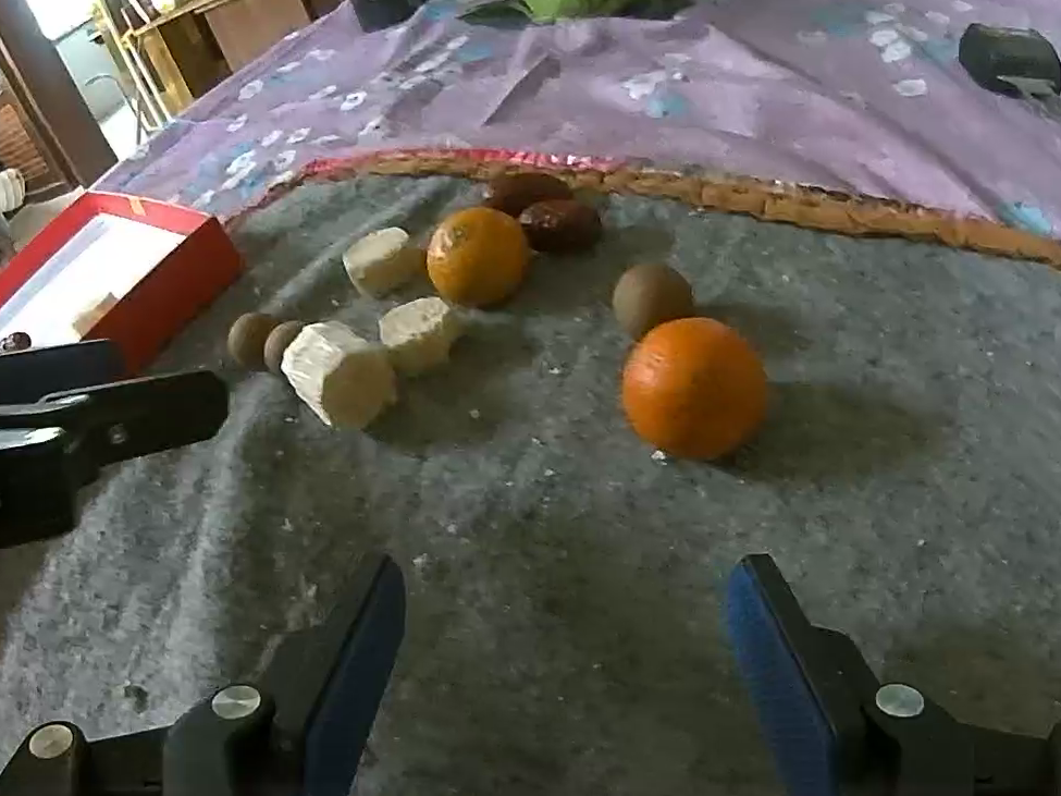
Input: Test: the large orange at (x=691, y=379) width greater than 3 in? Return JSON.
Output: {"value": false}
Input: At what distance from the camera does the large orange at (x=691, y=379) appear? (Unit: inches) Return JSON.
Output: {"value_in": 5.8}
